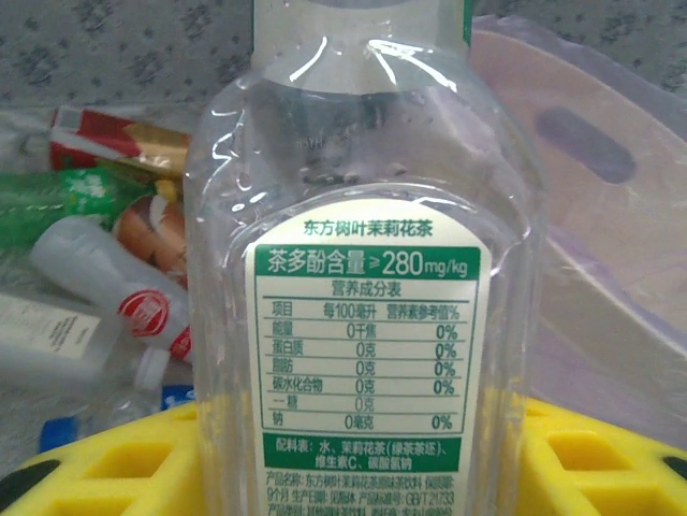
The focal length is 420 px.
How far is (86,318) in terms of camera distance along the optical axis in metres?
0.297

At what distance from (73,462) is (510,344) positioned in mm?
68

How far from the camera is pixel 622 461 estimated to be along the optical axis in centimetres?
6.5

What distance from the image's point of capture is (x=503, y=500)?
0.068 m

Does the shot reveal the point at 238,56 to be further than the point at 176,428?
Yes

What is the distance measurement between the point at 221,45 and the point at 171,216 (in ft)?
1.031

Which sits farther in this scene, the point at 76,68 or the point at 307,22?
the point at 76,68

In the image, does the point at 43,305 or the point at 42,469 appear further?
the point at 43,305

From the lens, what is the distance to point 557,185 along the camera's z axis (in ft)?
1.114

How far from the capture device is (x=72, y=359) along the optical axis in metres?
0.280

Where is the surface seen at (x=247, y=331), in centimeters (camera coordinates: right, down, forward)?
(-1.4, 1.0, 5.7)

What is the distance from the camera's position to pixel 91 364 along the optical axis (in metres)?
0.284

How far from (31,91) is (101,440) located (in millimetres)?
558

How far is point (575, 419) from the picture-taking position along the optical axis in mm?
74

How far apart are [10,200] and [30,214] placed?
17mm

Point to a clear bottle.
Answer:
(365, 321)

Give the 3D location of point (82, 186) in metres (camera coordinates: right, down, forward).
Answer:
(-0.229, -0.062, 0.358)

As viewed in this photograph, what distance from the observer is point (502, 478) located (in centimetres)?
6.6
